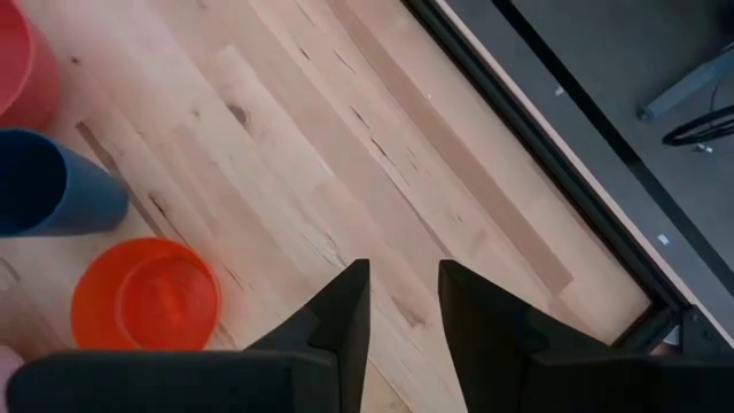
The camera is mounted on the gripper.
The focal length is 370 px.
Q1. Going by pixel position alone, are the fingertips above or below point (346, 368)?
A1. above

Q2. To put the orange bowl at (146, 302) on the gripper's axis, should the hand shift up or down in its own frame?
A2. down

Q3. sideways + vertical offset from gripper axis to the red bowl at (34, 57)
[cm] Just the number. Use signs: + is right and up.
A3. -28.7, 6.6

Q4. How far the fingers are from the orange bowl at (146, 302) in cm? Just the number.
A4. 33.3

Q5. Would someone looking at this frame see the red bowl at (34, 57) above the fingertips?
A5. yes

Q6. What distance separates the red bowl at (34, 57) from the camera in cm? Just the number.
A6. 30.6

